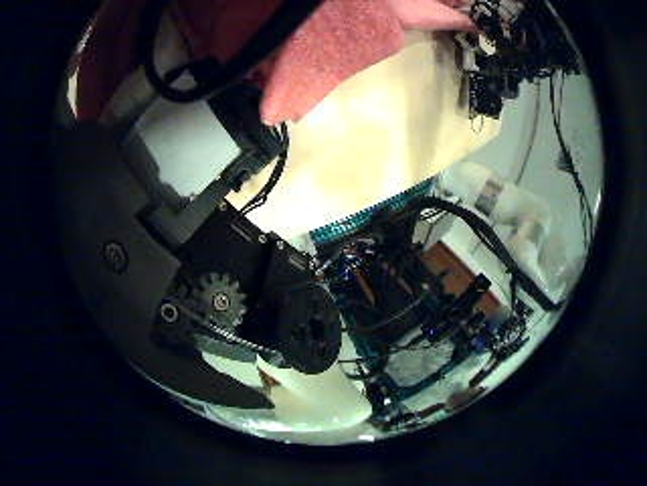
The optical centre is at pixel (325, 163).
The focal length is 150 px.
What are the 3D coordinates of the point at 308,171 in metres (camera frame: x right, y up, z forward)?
(-0.019, -0.008, 0.160)

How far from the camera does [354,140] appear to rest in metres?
0.164

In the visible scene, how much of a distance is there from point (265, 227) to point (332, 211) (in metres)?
0.088

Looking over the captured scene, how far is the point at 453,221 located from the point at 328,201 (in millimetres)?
1568

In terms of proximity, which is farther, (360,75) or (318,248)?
(318,248)

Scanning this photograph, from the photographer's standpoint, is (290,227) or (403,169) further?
(403,169)

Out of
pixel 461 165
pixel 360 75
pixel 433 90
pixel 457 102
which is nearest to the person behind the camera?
pixel 360 75

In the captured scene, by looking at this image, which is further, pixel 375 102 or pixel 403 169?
pixel 403 169

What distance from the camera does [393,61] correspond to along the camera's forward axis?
138 millimetres

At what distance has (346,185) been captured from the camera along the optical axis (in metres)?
0.187

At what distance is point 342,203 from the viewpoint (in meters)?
0.198

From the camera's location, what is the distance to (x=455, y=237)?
105.2cm

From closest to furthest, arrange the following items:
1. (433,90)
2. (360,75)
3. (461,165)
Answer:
(360,75) → (433,90) → (461,165)

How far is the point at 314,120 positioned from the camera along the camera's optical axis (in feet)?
0.458

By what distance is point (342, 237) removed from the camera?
1.033 ft

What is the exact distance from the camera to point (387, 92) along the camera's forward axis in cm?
15.1

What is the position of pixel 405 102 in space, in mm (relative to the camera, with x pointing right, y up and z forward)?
(96, 75, 165)

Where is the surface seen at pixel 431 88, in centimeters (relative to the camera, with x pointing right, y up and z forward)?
(14.5, 10.4, 16.9)

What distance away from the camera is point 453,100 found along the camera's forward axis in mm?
194

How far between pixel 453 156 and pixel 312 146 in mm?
301

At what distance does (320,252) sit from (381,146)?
272mm

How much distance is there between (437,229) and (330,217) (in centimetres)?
124.3

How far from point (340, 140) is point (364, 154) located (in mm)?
38
